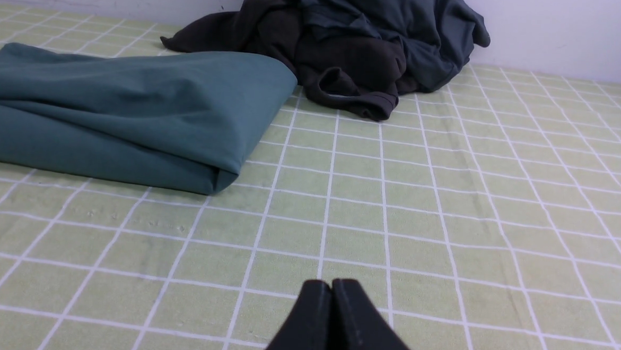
The camera is separated from the surface at 222,283 by 304 millimeters.
In camera coordinates, the surface at 160,43 has a depth of 667 millimeters.
In this photo, of the surface at 146,198 and the surface at 391,142, the one closer to the camera is the surface at 146,198.
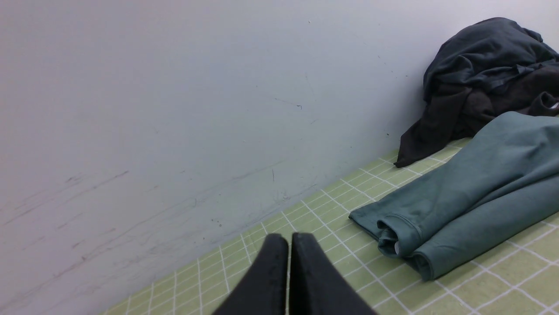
The camera is separated from the surface at 474,244 by 435 millimeters.
In camera coordinates, the surface at 432,92 has a depth of 799 millimeters.
In this photo, of the surface at 405,293 and the surface at 219,133, the one closer to the camera is the surface at 405,293.
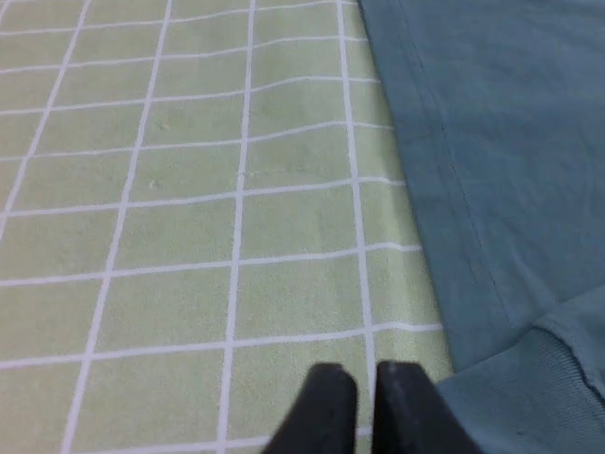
The camera is separated from the surface at 594,369 by 263 millimeters.
In camera coordinates, the surface at 6,61 has a depth of 442 millimeters.
In this photo, of the surface at 112,299 and the surface at 247,136, the one closer to the camera is the surface at 112,299.
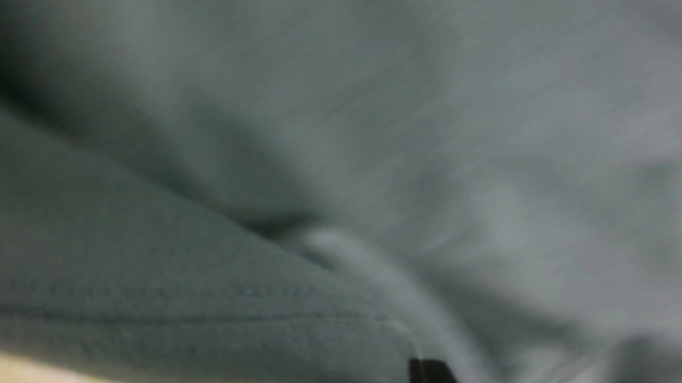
The camera is separated from the surface at 457,82 by 176 millimeters.
In camera coordinates, the surface at 659,150 has a depth of 194 millimeters.
In this photo, of the surface at 520,373 and the surface at 211,186, the one closer to the camera is the surface at 211,186.
